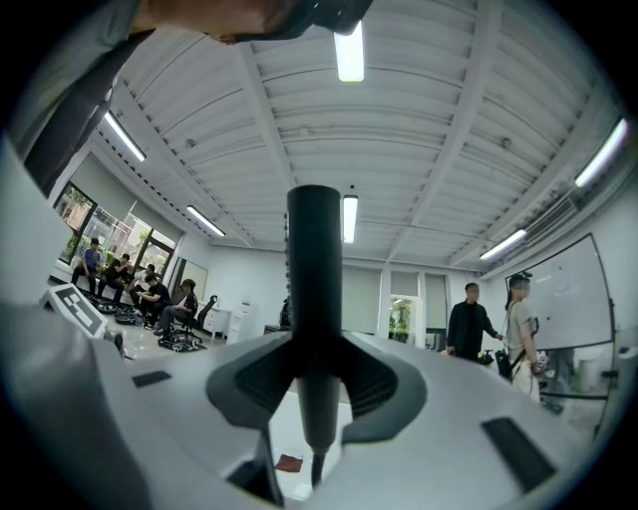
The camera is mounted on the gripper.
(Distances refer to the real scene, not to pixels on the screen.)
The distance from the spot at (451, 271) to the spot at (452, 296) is 0.732 meters.
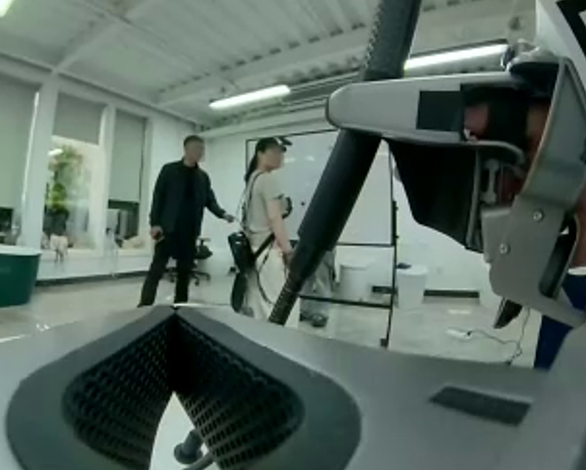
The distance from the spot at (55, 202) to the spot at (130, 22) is 2.495 meters.
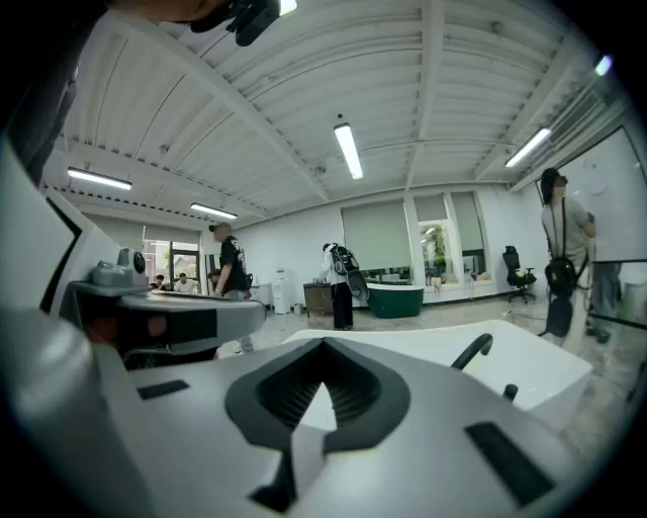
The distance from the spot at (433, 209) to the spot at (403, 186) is 0.904 meters.
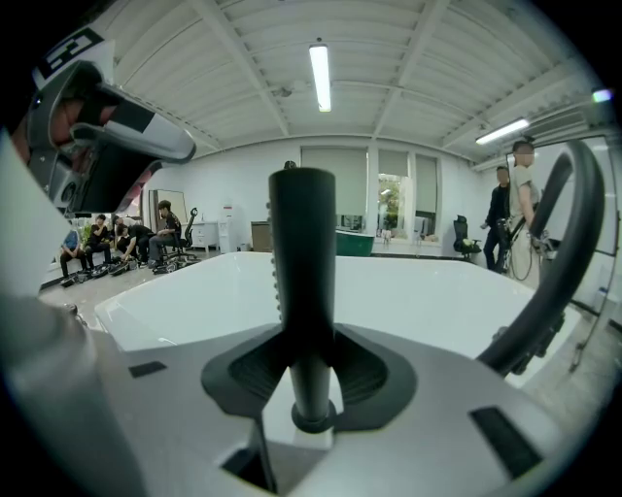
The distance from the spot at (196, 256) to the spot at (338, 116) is 4.162 meters.
